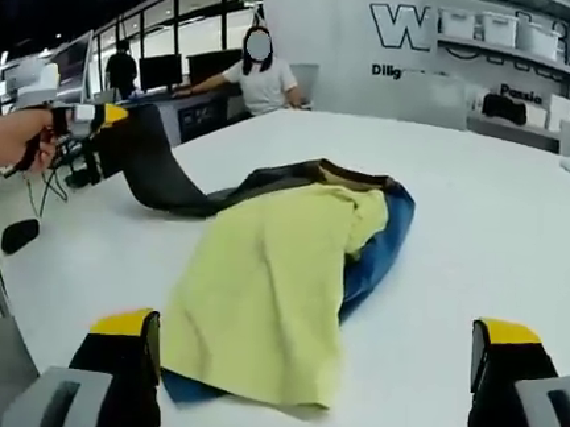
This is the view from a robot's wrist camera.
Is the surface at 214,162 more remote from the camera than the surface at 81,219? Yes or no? Yes.
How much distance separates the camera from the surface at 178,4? 3.29 m.
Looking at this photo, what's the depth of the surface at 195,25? 3.38 m.
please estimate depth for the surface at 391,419 0.15 m.
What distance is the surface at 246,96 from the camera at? 2.07 m.
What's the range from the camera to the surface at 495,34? 1.22 m.
